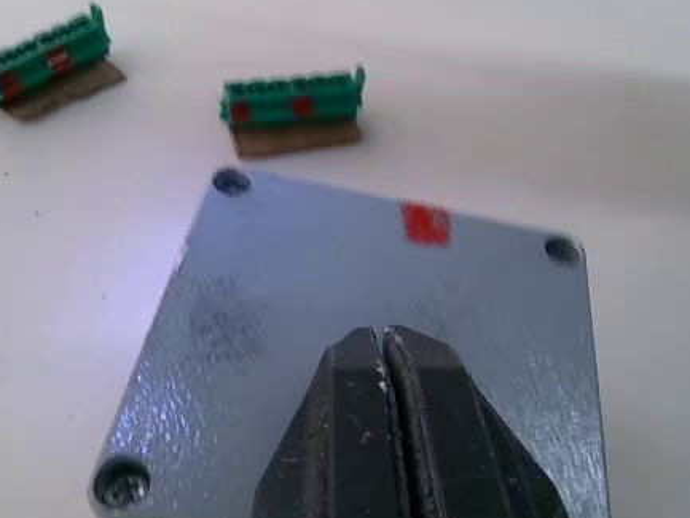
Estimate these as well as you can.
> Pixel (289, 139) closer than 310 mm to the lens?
yes
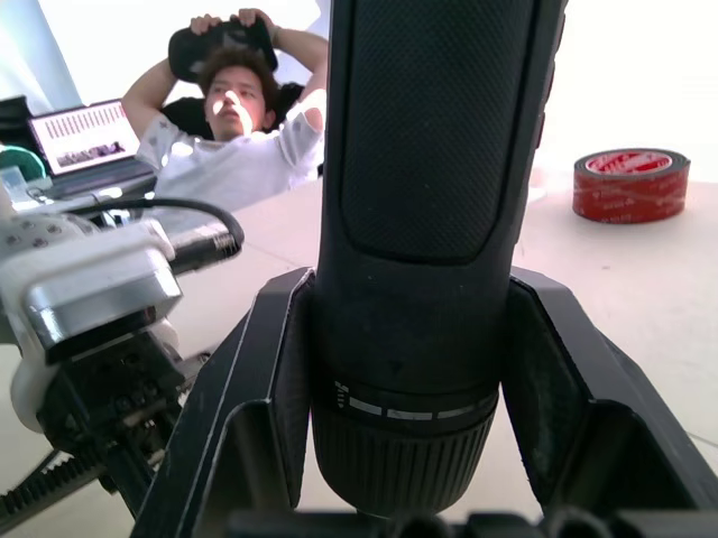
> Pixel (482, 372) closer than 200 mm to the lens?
yes
